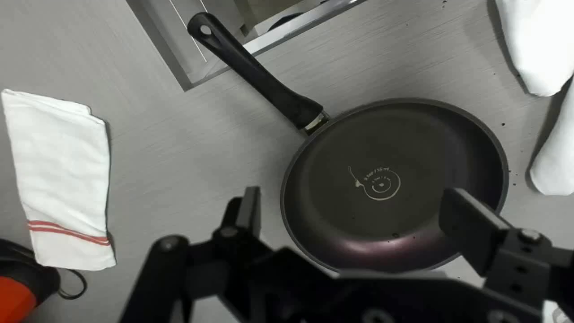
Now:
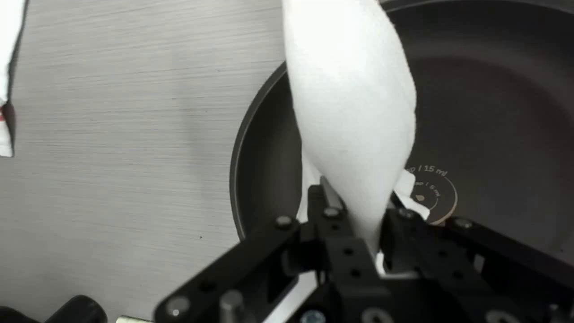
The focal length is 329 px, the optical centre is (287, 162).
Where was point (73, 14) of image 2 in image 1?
[144, 167]
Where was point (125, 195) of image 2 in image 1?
hidden
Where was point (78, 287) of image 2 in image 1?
out of view
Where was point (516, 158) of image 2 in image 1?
[422, 150]
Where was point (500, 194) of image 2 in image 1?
[422, 169]
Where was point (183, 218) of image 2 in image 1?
hidden
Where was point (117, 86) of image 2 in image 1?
[185, 196]
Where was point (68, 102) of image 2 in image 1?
[153, 217]
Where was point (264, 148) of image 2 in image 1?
[294, 197]
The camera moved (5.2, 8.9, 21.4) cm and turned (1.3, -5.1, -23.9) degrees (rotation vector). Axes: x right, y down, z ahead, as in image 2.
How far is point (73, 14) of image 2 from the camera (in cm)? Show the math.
In image 1: (144, 167)
Lens distortion: small
Without the rotation = (144, 167) rotated by (-1.3, 5.1, 23.9) degrees = (185, 123)
Shift in x = 185 - 73 = 112 px
Pixels from centre = 185 - 287 = -102 px
Depth = (focal length * move right - pixels from centre * move ahead) / shift = (329 * 5.2 - (-102) * 21.4) / 112 = (1710.8 - (-2182.8)) / 112 = 3893.6 / 112 = 34.8 cm
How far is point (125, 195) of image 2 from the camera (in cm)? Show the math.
In image 1: hidden, so can't triangulate
Depth ≈ 42.8 cm
